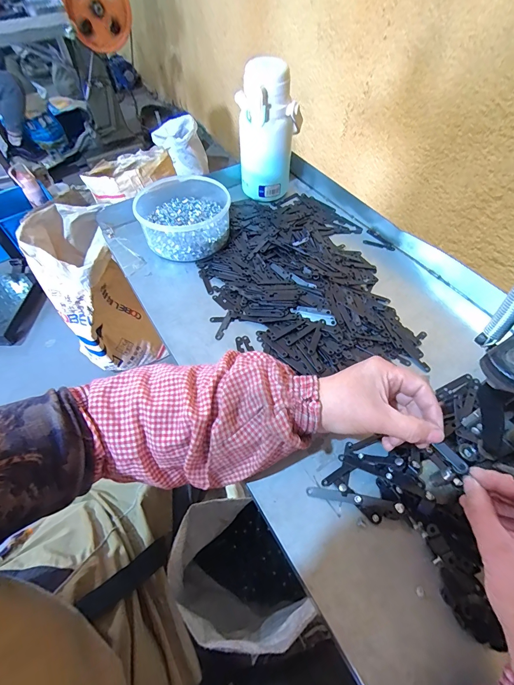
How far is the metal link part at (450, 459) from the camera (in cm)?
27.4
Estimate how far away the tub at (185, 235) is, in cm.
54.7
